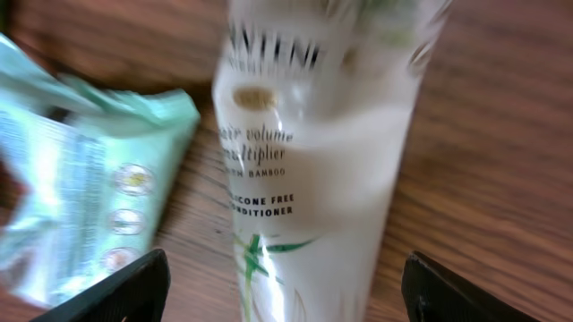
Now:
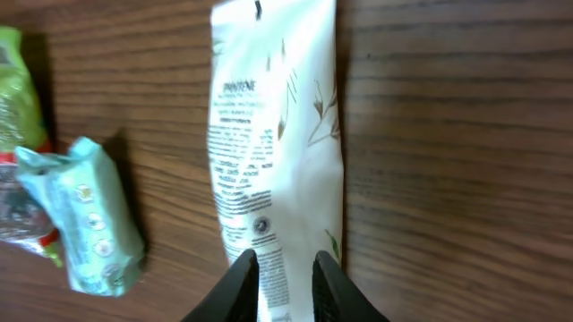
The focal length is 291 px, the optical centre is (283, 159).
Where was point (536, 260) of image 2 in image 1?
out of view
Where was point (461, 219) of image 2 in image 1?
out of view
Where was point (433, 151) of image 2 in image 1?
out of view
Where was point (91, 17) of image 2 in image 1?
out of view
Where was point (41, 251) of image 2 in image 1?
out of view
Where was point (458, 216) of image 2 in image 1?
out of view
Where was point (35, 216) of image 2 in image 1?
out of view
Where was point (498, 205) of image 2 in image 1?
out of view
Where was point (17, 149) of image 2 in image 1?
out of view
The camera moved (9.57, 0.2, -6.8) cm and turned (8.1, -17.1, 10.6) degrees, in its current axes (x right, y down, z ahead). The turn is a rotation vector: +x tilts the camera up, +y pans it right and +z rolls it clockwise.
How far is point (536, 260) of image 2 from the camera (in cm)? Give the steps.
Same point in image 1: out of view, so can't triangulate
Depth: about 13.5 cm
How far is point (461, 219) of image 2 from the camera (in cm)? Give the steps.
Same point in image 1: out of view, so can't triangulate
Depth: about 14.0 cm
